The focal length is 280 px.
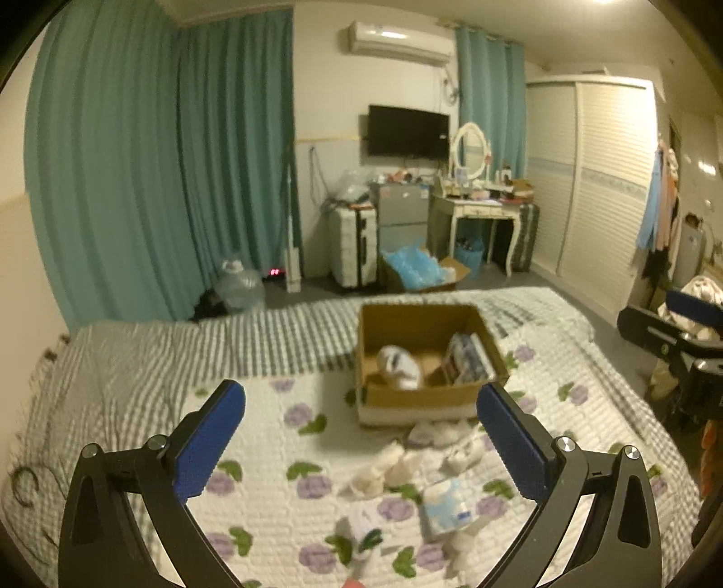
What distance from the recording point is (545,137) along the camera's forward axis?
6.185 ft

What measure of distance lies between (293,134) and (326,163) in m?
0.363

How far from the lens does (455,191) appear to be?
2044mm

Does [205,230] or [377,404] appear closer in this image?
[377,404]

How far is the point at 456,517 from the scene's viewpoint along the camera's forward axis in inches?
9.84

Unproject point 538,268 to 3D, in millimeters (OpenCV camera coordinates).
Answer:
(1808, -358, 2367)

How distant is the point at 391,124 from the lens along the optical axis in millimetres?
1842

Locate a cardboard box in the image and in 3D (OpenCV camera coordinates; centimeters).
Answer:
(421, 397), at (8.2, 12.2, 34.5)

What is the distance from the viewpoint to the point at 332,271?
2.397 m

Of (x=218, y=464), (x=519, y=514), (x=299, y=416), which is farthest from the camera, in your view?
(x=299, y=416)

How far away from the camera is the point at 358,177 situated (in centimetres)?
184.7

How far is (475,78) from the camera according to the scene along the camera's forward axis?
5.716ft

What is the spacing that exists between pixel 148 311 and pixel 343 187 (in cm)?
152.7

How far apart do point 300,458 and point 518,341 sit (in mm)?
481

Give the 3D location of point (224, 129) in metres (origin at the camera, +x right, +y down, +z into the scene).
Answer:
(-1.017, -1.334, 1.639)

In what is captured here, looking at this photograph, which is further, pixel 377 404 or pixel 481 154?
pixel 481 154

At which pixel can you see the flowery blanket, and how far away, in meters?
(272, 460), 0.350 meters

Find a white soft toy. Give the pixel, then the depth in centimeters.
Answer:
(400, 363), 41.9 centimeters

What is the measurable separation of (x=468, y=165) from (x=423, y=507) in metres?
2.563

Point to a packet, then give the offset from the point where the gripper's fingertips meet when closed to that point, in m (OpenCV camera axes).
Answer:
(467, 359), offset (0.169, 0.051, 0.275)

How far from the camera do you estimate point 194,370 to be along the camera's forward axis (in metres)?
0.478
